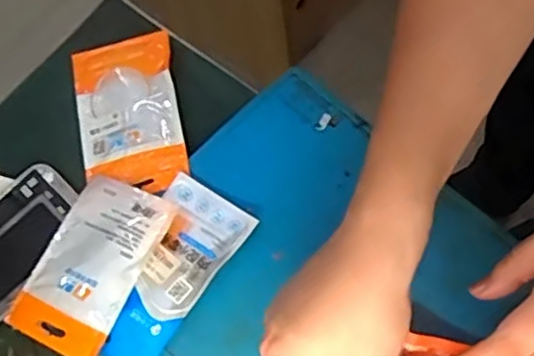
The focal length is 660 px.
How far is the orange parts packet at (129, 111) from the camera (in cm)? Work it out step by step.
Edge pixels: (129, 38), (154, 194)
Physical span ≈ 11.1 cm
Span in pixels = √((154 − 129)² + (194 − 38)²) = 158 px
Distance from the camera = focal length × physical span ÷ span in pixels = 660 × 11.1 ÷ 158 = 46.4 cm
